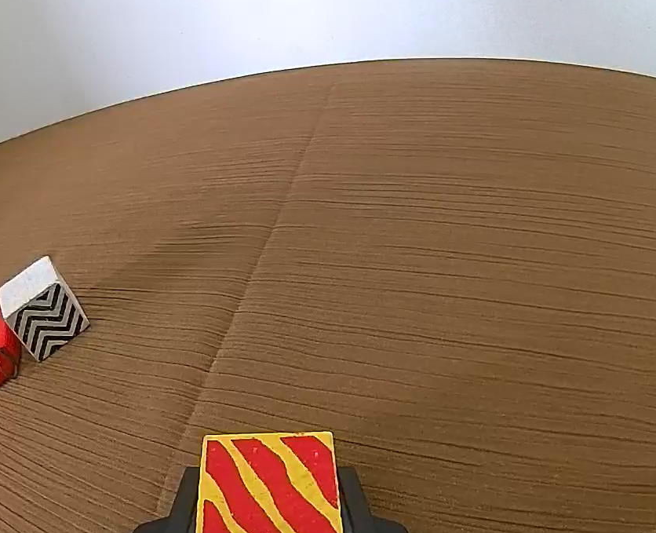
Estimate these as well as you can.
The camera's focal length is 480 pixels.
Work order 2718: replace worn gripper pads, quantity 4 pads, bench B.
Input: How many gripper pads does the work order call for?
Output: 4 pads
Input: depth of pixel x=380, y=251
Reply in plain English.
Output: The depth of pixel x=380, y=251 is 19.6 cm.
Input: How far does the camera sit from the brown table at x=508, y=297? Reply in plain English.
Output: The distance between the camera and the brown table at x=508, y=297 comes out to 16.6 cm.
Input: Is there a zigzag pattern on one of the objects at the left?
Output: Yes, there is.
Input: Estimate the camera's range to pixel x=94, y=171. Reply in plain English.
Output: Measured from the camera, pixel x=94, y=171 is 33.7 cm away.
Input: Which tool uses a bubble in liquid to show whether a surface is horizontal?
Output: A spirit level
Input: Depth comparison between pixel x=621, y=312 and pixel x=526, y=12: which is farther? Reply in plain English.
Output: For pixel x=621, y=312 versus pixel x=526, y=12, the deeper object is pixel x=526, y=12.
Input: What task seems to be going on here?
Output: A gripper seems to be picking up or placing a patterned block.
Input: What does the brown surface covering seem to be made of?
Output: It seems to be made of wrinkled fabric.
